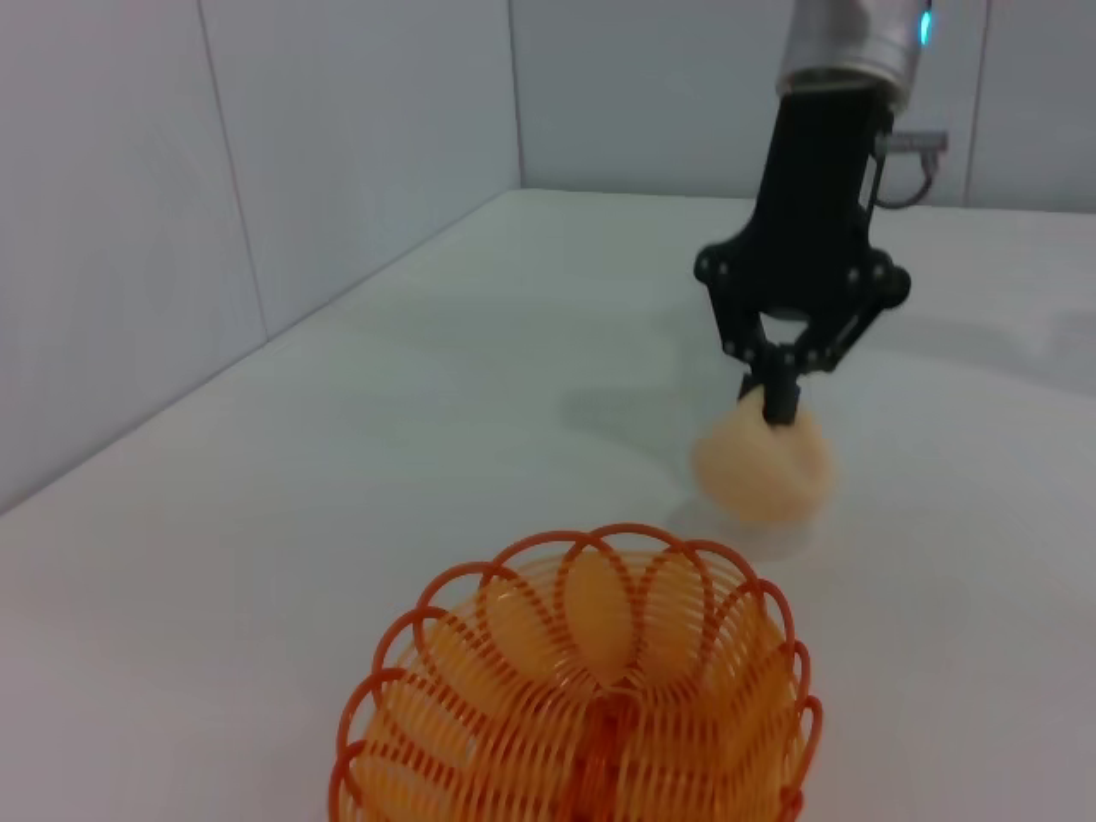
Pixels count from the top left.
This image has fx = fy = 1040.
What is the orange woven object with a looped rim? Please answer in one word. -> Basket
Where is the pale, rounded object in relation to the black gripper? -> The pale, rounded object is directly under the tips of the black gripper.
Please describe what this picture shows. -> The picture shows a robotic arm, a pale rounded object and an orange woven item with a looped rim in a setting with a white surface and plain pale walls.
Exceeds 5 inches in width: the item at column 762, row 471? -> no
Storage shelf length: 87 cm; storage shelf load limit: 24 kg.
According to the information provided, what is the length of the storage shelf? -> The length of the storage shelf is 87 cm.
